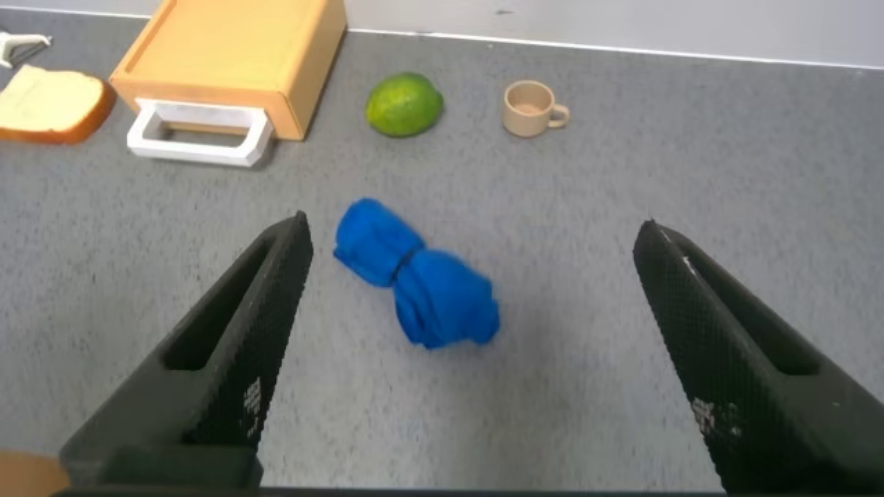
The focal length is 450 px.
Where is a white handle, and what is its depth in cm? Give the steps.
Location: (160, 111)
Endpoints: (132, 126), (268, 139)
Size in the image = √((268 − 132)² + (139 − 126)²) = 137 px
Real size ≈ 15.1 cm
Depth = focal length × real size ÷ size in the image = 450 × 15.1 ÷ 137 = 49.6 cm
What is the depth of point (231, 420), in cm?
7.9
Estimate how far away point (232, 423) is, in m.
0.079
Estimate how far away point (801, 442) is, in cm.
6.6
